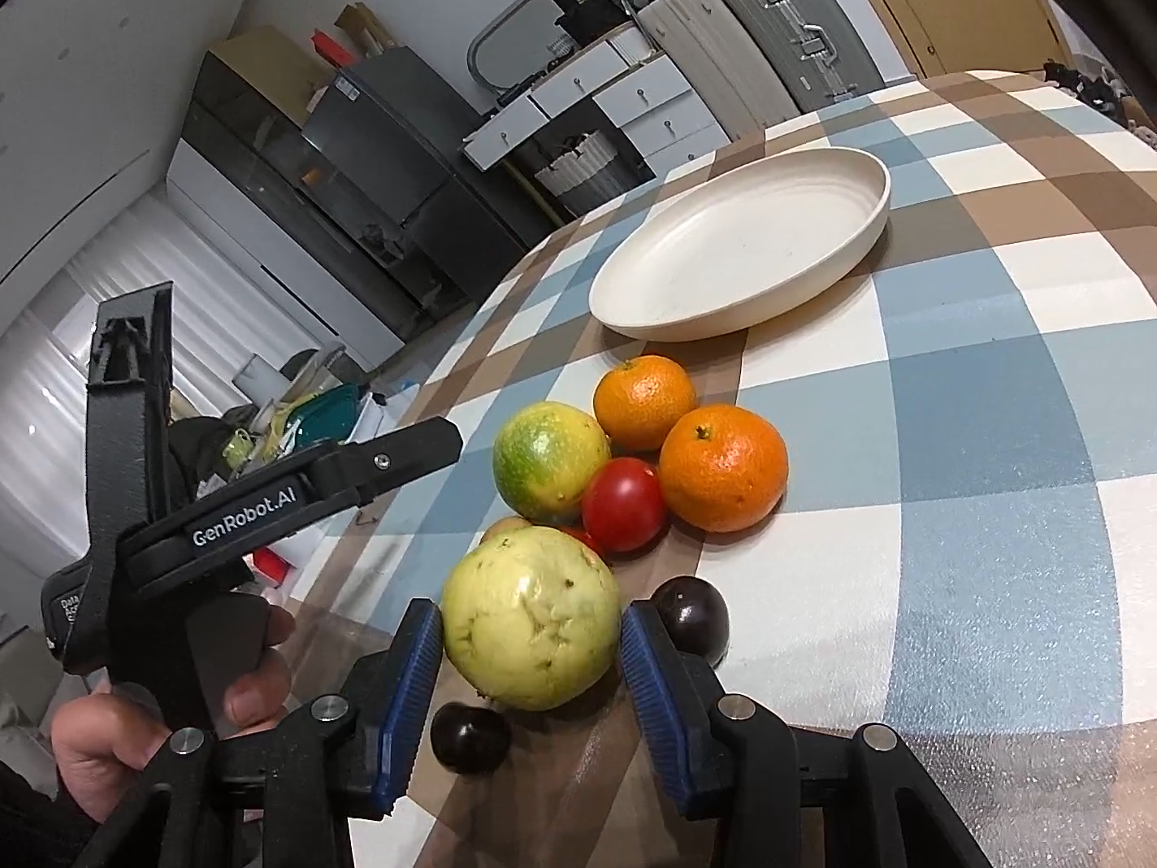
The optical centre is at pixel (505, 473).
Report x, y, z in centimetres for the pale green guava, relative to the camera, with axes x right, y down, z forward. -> 0.0, 2.7, 10.4
